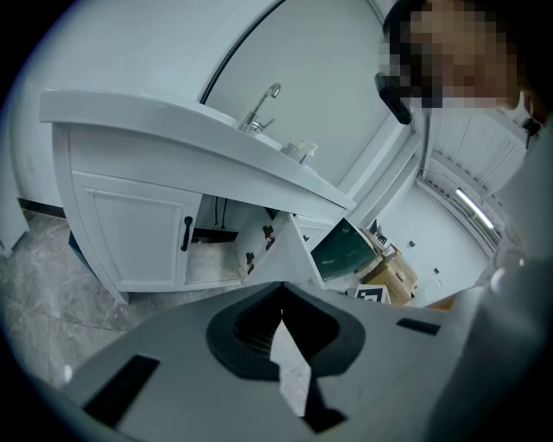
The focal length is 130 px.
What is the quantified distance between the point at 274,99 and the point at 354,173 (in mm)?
1224

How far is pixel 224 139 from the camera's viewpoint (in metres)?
0.177

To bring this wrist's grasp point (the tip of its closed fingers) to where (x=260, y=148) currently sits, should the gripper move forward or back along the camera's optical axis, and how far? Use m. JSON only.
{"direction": "forward", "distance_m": 0.106}

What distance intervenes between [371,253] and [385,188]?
71.06 inches

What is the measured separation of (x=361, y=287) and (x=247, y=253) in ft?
1.659

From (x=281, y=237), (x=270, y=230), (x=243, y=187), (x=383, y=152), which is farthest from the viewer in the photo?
(x=383, y=152)

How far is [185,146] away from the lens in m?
0.170

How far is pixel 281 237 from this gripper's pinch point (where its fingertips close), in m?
0.341

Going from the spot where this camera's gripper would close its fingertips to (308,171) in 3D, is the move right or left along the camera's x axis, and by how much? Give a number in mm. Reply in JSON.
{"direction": "right", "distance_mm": 64}

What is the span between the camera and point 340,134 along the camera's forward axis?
1.003m

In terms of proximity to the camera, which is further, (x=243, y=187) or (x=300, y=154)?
(x=300, y=154)

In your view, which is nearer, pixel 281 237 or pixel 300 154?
pixel 281 237

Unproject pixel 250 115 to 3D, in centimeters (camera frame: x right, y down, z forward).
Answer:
(-13.5, -48.5, 50.0)

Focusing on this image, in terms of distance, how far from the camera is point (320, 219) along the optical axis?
54.3cm

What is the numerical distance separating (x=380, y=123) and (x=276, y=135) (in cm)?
138.1

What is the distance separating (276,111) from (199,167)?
77.0 cm

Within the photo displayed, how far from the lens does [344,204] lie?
547 mm

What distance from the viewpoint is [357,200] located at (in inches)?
79.34

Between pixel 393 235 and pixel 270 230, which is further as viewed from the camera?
pixel 393 235

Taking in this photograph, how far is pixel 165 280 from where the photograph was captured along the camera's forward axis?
365 millimetres

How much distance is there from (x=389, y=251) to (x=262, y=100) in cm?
287.7

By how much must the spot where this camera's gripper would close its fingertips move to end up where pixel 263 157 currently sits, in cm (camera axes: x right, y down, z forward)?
(-3.9, -17.1, 12.1)

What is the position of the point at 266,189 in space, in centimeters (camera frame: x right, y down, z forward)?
(-3.1, -7.5, 31.3)

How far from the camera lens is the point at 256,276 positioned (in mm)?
539

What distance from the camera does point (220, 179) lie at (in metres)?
0.245

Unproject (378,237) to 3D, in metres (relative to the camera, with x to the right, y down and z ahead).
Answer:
(2.547, 0.459, 2.859)

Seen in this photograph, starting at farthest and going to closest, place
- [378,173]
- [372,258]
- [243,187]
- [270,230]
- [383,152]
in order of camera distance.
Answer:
[378,173]
[383,152]
[372,258]
[270,230]
[243,187]
